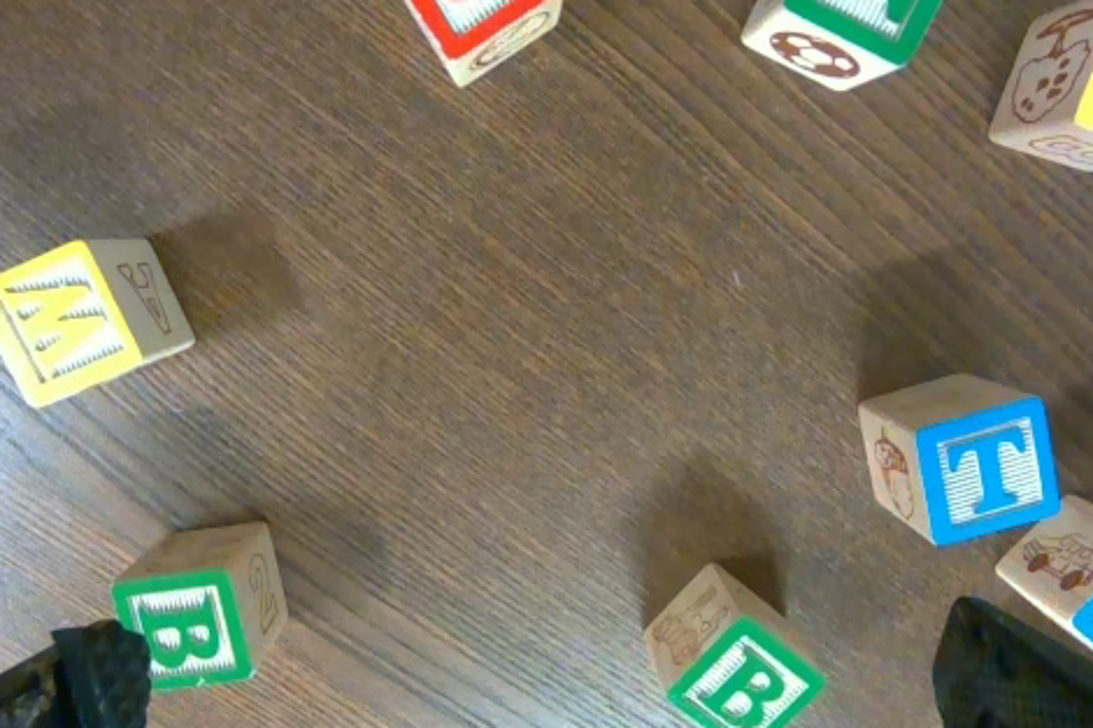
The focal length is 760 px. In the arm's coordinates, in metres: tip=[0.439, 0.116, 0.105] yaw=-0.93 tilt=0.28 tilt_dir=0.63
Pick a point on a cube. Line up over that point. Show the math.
Cube: pixel (82, 312)
Where the gripper would land: (514, 443)
Gap right in the picture ~ -0.097 m
Gap up in the picture ~ 0.037 m
Picture right, in the arm's axes = (cos(yaw), sin(yaw)) = (cos(-0.93), sin(-0.93)) = (0.598, -0.802)
Picture up, in the arm's axes = (-sin(yaw), cos(yaw)) = (0.802, 0.598)
Move = gap right * picture right + gap up * picture up = -0.097 * (0.598, -0.802) + 0.037 * (0.802, 0.598) = (-0.028, 0.100) m
Goal = tip + move = (0.439, 0.116) + (-0.028, 0.100) = (0.411, 0.216) m
Length of the move = sqrt((-0.028)**2 + 0.100**2) = 0.104 m
Lined up before the move (within 0.02 m)? 0.104 >= 0.02, so no
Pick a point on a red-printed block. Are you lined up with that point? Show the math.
Red-printed block: pixel (484, 10)
Where the gripper would land: (514, 443)
Gap right in the picture ~ -0.007 m
Gap up in the picture ~ 0.100 m
Picture right, in the arm's axes = (cos(yaw), sin(yaw)) = (cos(-0.93), sin(-0.93)) = (0.598, -0.802)
Picture up, in the arm's axes = (-sin(yaw), cos(yaw)) = (0.802, 0.598)
Move = gap right * picture right + gap up * picture up = -0.007 * (0.598, -0.802) + 0.100 * (0.802, 0.598) = (0.076, 0.065) m
Goal = tip + move = (0.439, 0.116) + (0.076, 0.065) = (0.515, 0.181) m
Length of the move = sqrt(0.076**2 + 0.065**2) = 0.100 m
Lined up (within 0.02 m)? 0.100 >= 0.02, so no
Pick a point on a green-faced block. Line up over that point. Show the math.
Green-faced block: pixel (201, 598)
Where the gripper would land: (514, 443)
Gap right in the picture ~ -0.075 m
Gap up in the picture ~ -0.032 m
Picture right, in the arm's axes = (cos(yaw), sin(yaw)) = (cos(-0.93), sin(-0.93)) = (0.598, -0.802)
Picture up, in the arm's axes = (-sin(yaw), cos(yaw)) = (0.802, 0.598)
Move = gap right * picture right + gap up * picture up = -0.075 * (0.598, -0.802) + (-0.032) * (0.802, 0.598) = (-0.071, 0.041) m
Goal = tip + move = (0.439, 0.116) + (-0.071, 0.041) = (0.368, 0.157) m
Length of the move = sqrt((-0.071)**2 + 0.041**2) = 0.082 m
Lined up before the move (within 0.02 m)? 0.082 >= 0.02, so no
